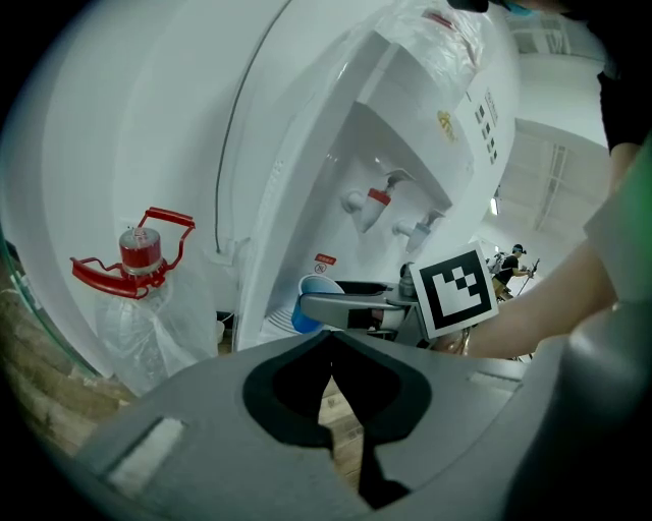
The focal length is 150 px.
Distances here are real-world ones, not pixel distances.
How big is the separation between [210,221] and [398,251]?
0.450 m

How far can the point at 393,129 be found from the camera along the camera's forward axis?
12.2cm

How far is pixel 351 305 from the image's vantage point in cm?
14.4

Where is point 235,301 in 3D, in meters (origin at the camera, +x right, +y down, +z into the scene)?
(-0.336, 0.156, 0.504)

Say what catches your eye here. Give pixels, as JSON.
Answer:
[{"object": "water dispenser", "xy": [408, 133]}]

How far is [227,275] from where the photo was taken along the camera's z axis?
437 millimetres

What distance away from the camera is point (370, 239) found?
0.240 m

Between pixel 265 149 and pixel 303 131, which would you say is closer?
pixel 303 131

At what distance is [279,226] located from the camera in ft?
0.478

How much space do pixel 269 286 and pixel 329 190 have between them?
0.451ft

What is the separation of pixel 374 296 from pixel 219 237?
0.417 m

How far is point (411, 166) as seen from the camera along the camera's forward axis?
0.164 metres

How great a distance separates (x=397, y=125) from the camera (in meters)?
0.120

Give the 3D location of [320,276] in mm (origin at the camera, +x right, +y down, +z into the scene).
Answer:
(-11, 25, 220)

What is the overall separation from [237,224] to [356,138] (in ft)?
1.172

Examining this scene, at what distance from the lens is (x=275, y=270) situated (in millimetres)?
174

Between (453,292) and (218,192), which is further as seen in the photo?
(218,192)

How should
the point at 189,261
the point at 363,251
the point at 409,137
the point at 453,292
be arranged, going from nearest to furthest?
the point at 453,292 < the point at 409,137 < the point at 363,251 < the point at 189,261
